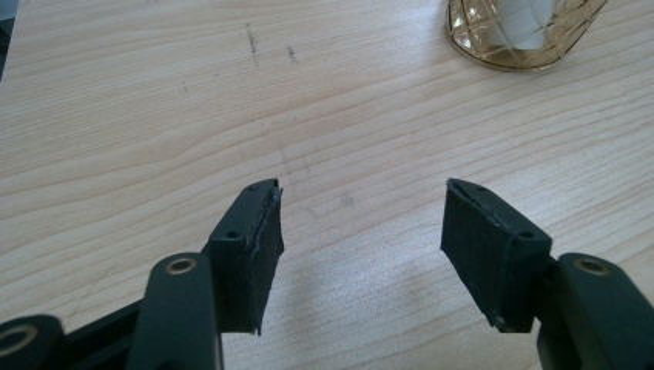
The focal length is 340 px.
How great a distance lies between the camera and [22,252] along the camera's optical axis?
0.14 metres

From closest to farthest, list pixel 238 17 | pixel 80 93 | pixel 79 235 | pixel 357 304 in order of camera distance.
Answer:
pixel 357 304 → pixel 79 235 → pixel 80 93 → pixel 238 17

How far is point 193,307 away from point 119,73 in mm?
194

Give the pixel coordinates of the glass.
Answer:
(523, 36)

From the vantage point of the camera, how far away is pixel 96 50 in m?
0.21

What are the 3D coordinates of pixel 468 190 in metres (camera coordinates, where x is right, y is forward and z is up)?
(0.038, 0.090, -0.001)

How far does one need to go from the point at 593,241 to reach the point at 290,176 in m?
0.13

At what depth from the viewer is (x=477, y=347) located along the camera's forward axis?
0.380ft

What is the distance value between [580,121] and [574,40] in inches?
1.76

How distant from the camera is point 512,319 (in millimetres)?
74

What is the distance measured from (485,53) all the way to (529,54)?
0.02 metres

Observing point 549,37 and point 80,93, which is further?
point 80,93

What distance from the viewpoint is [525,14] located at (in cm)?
15.9

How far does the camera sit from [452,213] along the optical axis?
9.5 cm

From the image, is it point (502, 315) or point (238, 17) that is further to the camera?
point (238, 17)

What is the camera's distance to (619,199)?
139 millimetres

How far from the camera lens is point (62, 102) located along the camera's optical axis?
0.19 meters

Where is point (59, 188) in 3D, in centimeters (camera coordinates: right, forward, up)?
(-12.9, 16.0, -0.2)
